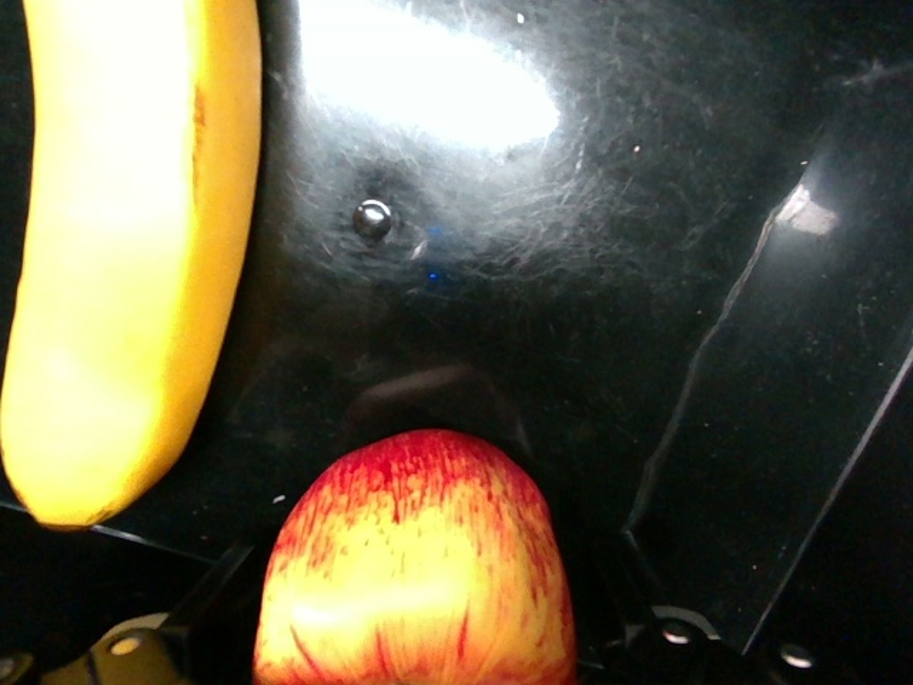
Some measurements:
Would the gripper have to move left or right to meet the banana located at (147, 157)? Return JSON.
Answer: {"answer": "left"}
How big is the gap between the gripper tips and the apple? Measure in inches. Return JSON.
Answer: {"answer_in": 2.6}
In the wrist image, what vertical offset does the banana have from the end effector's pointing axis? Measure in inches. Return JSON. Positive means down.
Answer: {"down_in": -4.0}
